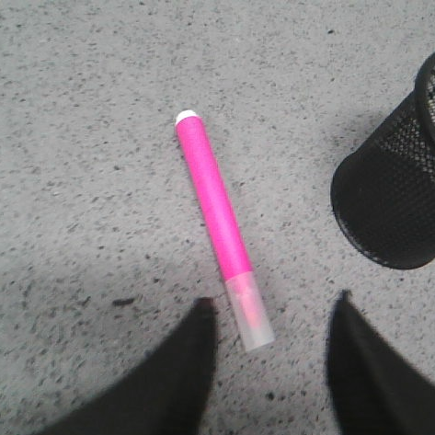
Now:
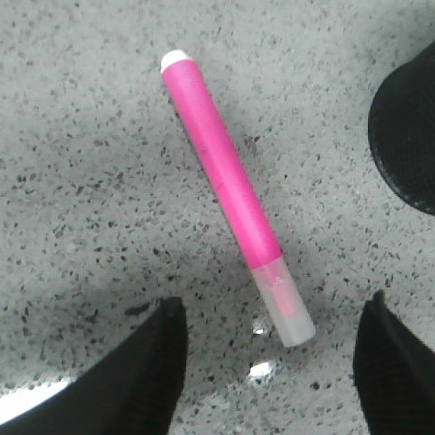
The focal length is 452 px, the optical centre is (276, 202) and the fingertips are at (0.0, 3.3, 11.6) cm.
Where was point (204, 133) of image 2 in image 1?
[202, 169]
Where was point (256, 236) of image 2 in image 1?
[232, 251]
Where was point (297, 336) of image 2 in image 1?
[259, 339]
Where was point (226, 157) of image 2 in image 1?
[217, 189]
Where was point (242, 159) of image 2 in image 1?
[228, 195]
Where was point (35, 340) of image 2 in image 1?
[30, 314]
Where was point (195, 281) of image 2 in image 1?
[176, 286]
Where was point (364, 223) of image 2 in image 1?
[323, 262]
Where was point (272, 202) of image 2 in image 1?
[249, 233]
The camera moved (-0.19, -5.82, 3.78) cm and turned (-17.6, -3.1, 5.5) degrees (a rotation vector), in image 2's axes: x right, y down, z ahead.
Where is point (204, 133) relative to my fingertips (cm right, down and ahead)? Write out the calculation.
Same point in image 1: (202, 169)
Lens distortion: small
With the camera's turn undone = (202, 169) rotated by (17.6, 3.1, -5.5) degrees = (213, 29)
Disparity in y = 29 − 133 = -104 px
Pixels from centre = 29 − 202 = -173 px
Depth = (focal length × move down − pixels from centre × move ahead) / disparity = (452 × (-5.82) − (-173) × 3.78) / (-104) = (-2630.64 − (-653.94)) / (-104) = -1976.7 / (-104) = 19.0 cm
Right of the camera = (x − centre x) × depth / focal length = (204 − 276) × 19.0 / 452 = -3.0 cm
Down from the camera = (y − centre y) × depth / focal length = (133 − 202) × 19.0 / 452 = -2.9 cm
Offset = (right, down, depth) − fingertips = (-3.0, -2.9, 19.0) − (0.0, 3.3, 11.6) = (-3.0, -6.2, 7.4) cm
Would the fingertips close on that exact spot? no
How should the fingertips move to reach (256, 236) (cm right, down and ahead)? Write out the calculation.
Same point in image 1: (232, 251)
Lens distortion: small
With the camera's turn undone = (232, 251) rotated by (17.6, 3.1, -5.5) degrees = (255, 114)
Disparity in y = 114 − 236 = -122 px
Pixels from centre = 114 − 202 = -88 px
Depth = (focal length × move down − pixels from centre × move ahead) / disparity = (452 × (-5.82) − (-88) × 3.78) / (-122) = (-2630.64 − (-332.64)) / (-122) = -2298 / (-122) = 18.8 cm
Right of the camera = (x − centre x) × depth / focal length = (256 − 276) × 18.8 / 452 = -0.8 cm
Down from the camera = (y − centre y) × depth / focal length = (236 − 202) × 18.8 / 452 = 1.4 cm
Offset = (right, down, depth) − fingertips = (-0.8, 1.4, 18.8) − (0.0, 3.3, 11.6) = (-0.8, -1.9, 7.2) cm
Would the fingertips close on that exact spot? no
